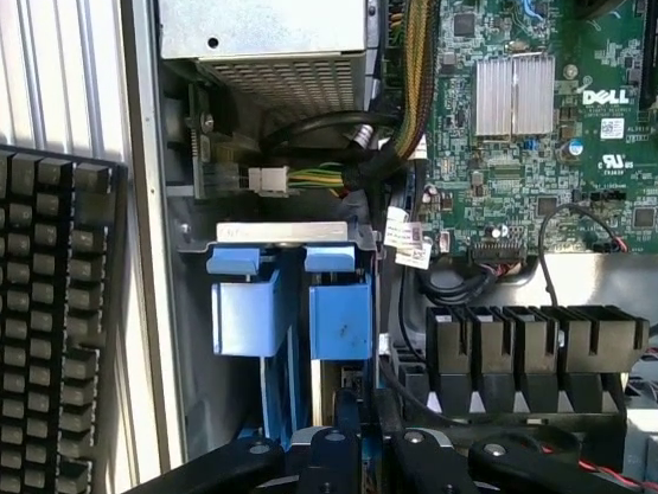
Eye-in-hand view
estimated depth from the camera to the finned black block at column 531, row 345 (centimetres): 22.1
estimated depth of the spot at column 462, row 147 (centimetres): 28.4
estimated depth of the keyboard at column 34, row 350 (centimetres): 30.6
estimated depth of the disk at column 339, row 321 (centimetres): 16.1
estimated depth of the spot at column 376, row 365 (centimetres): 17.0
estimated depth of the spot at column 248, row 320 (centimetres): 16.3
